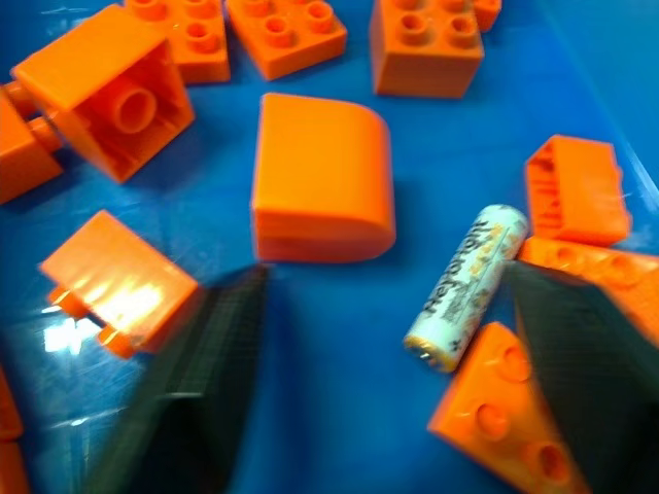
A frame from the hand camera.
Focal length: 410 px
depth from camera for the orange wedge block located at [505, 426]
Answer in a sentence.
The orange wedge block located at [505, 426] has a depth from the camera of 9.1 centimeters.
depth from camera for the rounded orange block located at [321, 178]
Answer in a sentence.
The rounded orange block located at [321, 178] has a depth from the camera of 9.1 centimeters.
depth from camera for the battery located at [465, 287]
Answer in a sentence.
The battery located at [465, 287] has a depth from the camera of 10.2 centimeters.
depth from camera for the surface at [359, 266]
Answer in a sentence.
The surface at [359, 266] has a depth from the camera of 11.1 centimeters.
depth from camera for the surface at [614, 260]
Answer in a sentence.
The surface at [614, 260] has a depth from the camera of 11.1 centimeters.
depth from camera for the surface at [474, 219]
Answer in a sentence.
The surface at [474, 219] has a depth from the camera of 12.3 centimeters.
